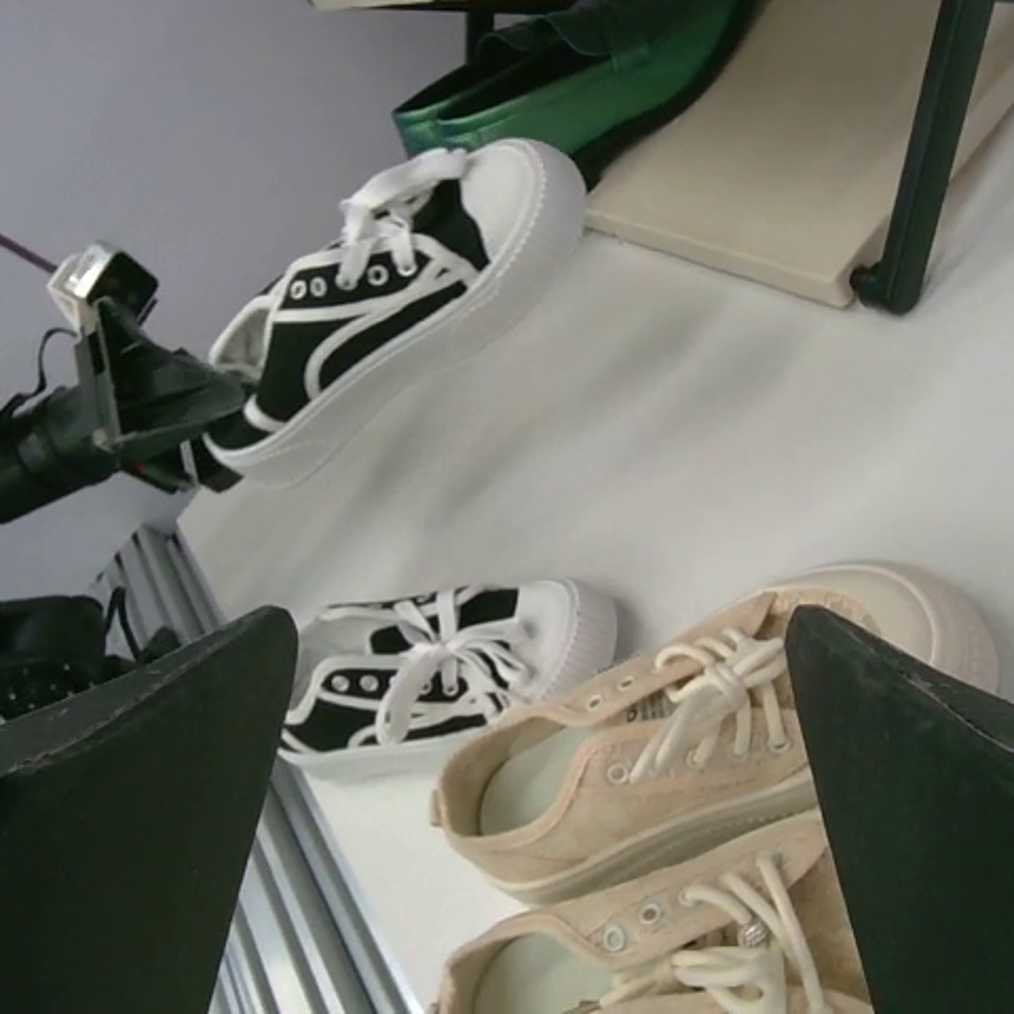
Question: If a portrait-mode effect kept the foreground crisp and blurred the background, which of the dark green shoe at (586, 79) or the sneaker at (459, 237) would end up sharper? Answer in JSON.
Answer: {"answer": "the sneaker"}

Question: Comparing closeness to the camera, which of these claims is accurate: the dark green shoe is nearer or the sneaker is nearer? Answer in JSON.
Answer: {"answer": "the sneaker is nearer"}

